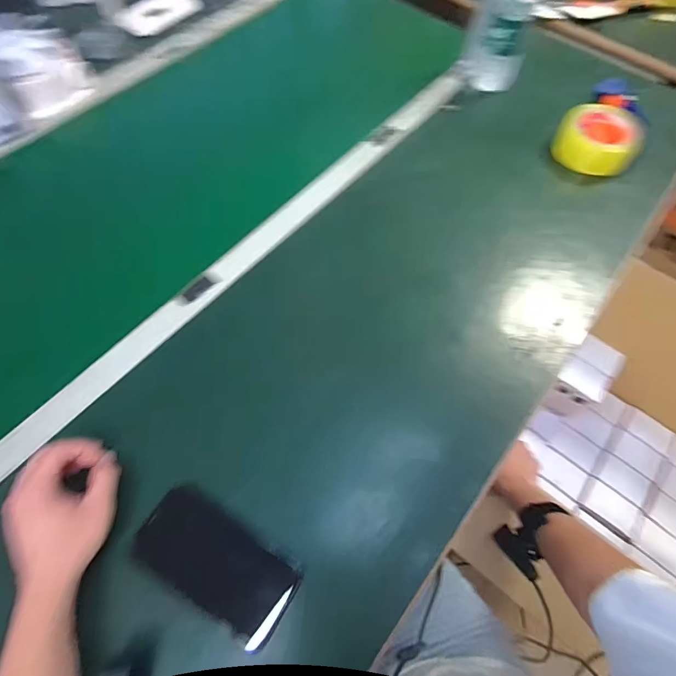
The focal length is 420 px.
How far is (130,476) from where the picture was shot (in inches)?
17.57

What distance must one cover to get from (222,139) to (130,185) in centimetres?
28.7

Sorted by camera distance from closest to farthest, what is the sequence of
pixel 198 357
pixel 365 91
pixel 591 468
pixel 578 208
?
pixel 198 357 < pixel 578 208 < pixel 591 468 < pixel 365 91

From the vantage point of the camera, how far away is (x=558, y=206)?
0.66 m

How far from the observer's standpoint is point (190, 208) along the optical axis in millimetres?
1055

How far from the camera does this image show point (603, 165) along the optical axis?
65.2 centimetres

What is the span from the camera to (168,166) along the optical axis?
0.97 m

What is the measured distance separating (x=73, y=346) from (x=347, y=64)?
1.06m

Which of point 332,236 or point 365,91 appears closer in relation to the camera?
point 332,236

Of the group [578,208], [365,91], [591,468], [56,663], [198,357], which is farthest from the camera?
[365,91]

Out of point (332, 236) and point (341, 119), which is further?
point (341, 119)

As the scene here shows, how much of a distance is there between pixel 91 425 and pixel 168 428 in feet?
0.26

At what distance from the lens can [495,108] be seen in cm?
71.7

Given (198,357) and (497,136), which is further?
(497,136)

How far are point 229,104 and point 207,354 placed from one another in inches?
31.13

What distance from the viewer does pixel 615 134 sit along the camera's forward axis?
0.63 metres

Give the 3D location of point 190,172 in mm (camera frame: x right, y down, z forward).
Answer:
(-359, -402, 1018)

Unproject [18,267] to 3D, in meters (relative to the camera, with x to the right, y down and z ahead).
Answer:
(-0.655, -0.145, 0.857)

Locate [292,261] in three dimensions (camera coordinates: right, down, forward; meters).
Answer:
(-0.064, -0.107, 0.584)

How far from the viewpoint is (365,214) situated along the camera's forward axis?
0.60 m

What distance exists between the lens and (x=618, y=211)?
638mm

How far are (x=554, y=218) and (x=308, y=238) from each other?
377 millimetres

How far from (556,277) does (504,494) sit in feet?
1.04
